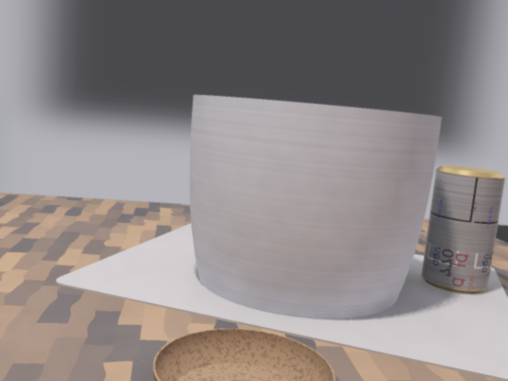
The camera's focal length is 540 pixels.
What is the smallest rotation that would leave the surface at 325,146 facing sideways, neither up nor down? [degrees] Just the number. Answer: 1
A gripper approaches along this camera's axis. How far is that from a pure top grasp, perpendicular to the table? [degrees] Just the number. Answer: 82
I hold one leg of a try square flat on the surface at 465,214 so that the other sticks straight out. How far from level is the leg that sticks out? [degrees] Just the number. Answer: 0
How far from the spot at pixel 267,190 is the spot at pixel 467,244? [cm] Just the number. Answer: 23.6
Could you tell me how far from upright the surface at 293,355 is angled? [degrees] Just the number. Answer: 23
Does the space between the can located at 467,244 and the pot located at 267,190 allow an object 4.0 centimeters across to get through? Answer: nope
